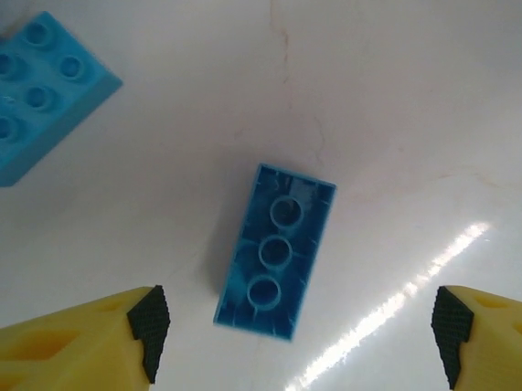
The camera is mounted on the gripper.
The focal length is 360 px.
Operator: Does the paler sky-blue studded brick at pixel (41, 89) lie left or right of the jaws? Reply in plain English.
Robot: The paler sky-blue studded brick at pixel (41, 89) is positioned to the gripper's left.
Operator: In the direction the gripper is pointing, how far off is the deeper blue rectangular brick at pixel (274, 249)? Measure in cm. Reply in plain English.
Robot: Counting only the direction the gripper points, the deeper blue rectangular brick at pixel (274, 249) is ahead of the jaw tips by 4.4 centimeters.
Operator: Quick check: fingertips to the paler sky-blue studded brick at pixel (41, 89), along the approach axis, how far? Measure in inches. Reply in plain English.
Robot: Measured along the approach axis, the fingertips are short of the paler sky-blue studded brick at pixel (41, 89) by 2.4 inches.
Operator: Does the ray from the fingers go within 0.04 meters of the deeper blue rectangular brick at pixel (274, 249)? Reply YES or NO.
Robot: YES
